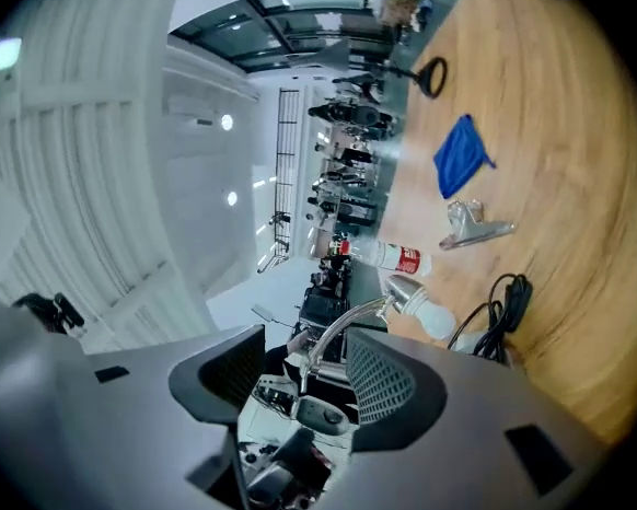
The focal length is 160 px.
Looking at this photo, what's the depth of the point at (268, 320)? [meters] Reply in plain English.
The depth of the point at (268, 320) is 2.68 m.
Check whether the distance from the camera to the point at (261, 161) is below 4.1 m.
No.
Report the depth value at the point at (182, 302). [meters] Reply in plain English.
The point at (182, 302) lies at roughly 1.97 m from the camera.
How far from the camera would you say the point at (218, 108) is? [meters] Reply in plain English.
Seen from the camera, the point at (218, 108) lies at a depth of 3.52 m.
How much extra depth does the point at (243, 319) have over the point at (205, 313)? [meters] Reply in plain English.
The distance from the camera to the point at (243, 319) exceeds that to the point at (205, 313) by 0.82 m.
